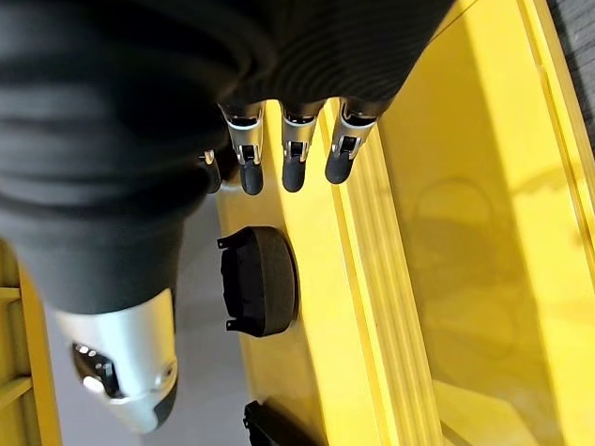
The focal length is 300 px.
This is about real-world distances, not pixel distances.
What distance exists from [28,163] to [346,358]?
258mm

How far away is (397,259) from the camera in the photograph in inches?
9.30

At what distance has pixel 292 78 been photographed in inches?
2.97

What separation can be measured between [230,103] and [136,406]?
0.090 metres

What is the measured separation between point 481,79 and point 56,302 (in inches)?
21.02

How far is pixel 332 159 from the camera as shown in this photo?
153 millimetres

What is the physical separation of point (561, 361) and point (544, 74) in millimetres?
359

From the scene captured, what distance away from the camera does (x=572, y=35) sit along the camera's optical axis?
391mm

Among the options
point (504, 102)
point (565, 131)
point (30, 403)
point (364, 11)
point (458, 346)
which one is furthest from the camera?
point (30, 403)

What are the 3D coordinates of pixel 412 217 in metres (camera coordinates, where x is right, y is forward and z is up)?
(0.215, 0.570, 0.010)

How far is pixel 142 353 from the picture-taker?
0.234 feet

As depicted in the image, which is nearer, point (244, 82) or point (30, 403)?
point (244, 82)

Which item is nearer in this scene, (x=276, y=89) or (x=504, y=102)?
(x=276, y=89)

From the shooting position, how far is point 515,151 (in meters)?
0.412

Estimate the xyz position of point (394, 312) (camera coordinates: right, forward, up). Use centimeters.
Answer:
(7.4, 22.6, -6.8)

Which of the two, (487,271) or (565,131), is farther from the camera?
(487,271)

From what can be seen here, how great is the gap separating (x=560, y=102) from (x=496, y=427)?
0.476m

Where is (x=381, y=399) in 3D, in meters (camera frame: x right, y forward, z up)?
(0.062, 0.216, -0.130)

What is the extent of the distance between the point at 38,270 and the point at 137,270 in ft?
0.062

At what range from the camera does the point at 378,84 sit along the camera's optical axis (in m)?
0.086

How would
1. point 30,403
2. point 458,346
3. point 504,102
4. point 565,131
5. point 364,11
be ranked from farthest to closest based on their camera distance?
point 30,403, point 458,346, point 504,102, point 565,131, point 364,11

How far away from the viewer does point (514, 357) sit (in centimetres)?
43.6

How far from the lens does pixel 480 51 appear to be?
0.436 metres
